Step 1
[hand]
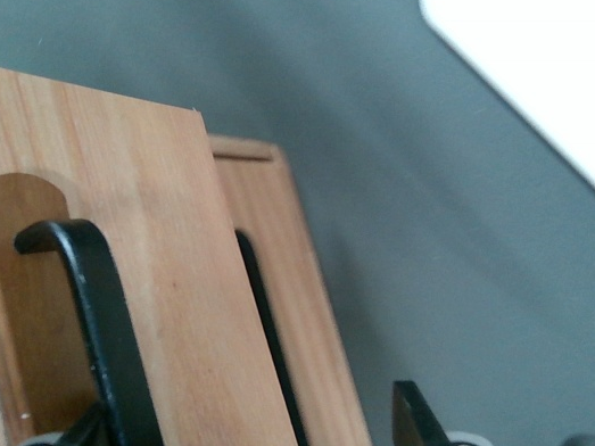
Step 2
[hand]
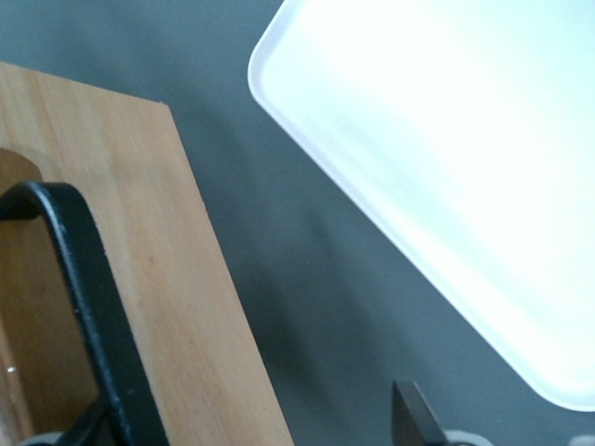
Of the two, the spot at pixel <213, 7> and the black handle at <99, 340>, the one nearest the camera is the black handle at <99, 340>.
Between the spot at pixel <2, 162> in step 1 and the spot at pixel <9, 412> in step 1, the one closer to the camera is the spot at pixel <9, 412> in step 1.
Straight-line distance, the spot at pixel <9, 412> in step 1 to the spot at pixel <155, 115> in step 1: 14 cm.
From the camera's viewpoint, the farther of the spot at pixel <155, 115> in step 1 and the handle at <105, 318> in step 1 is the spot at pixel <155, 115> in step 1.
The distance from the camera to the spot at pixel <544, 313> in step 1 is 31 cm.
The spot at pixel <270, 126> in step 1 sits 42 cm from the camera.
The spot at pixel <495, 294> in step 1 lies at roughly 32 cm from the camera.
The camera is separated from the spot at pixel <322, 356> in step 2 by 39 cm.
